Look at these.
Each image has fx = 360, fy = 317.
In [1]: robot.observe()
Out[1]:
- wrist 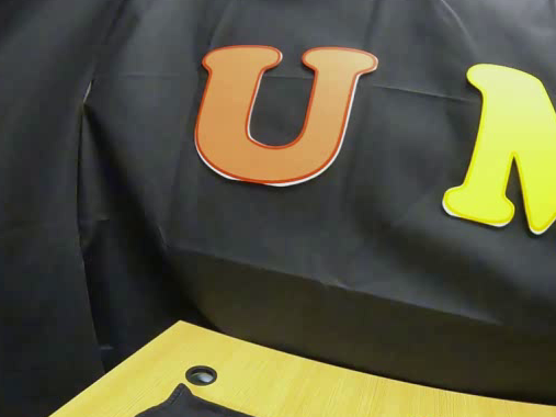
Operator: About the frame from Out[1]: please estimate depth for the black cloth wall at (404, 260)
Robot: It's about 20 inches away.
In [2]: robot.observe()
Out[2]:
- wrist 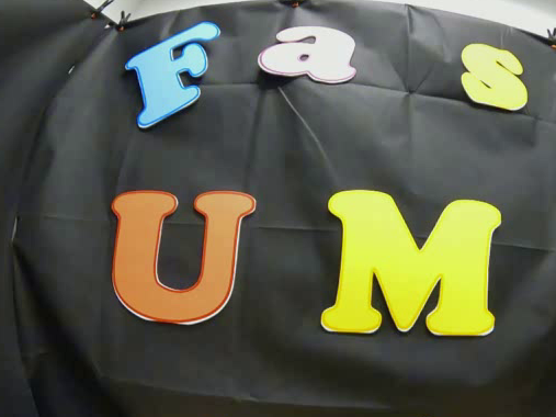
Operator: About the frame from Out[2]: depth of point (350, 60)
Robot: Around 27 inches.
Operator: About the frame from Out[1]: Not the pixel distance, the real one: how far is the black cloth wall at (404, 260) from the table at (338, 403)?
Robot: I'd say 11 inches.
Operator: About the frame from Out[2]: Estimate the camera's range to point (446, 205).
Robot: About 23 inches from the camera.
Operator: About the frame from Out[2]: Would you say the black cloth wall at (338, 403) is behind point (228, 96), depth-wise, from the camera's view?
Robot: no
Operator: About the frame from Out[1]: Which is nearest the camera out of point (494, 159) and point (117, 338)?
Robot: Pretty sure it's point (494, 159).
